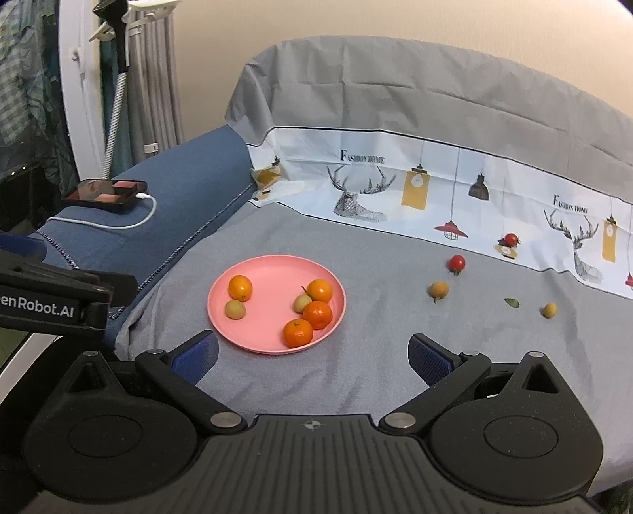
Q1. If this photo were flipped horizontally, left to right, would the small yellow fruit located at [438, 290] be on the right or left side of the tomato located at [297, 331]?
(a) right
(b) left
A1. (b) left

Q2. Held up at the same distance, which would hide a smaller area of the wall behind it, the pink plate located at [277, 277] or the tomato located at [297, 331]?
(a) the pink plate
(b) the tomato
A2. (b) the tomato

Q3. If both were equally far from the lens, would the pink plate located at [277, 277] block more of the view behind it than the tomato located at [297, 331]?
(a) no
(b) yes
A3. (b) yes

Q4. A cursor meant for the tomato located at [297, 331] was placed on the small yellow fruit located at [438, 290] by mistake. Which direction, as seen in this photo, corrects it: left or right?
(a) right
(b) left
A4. (b) left

